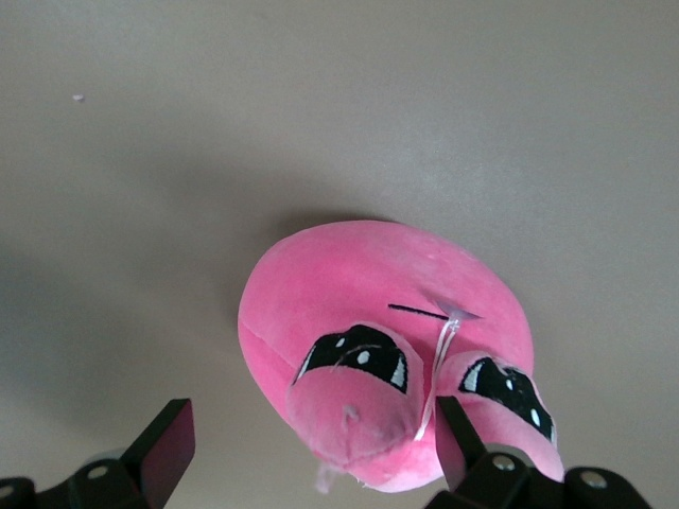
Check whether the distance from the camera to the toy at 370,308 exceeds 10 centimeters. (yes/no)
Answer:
Yes.
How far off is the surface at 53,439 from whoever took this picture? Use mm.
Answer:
About 361 millimeters.
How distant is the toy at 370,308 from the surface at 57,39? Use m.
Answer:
About 0.308 meters.
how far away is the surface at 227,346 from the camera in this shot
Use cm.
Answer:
About 33.8 centimeters.
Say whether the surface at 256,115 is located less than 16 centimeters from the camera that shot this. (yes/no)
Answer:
No.
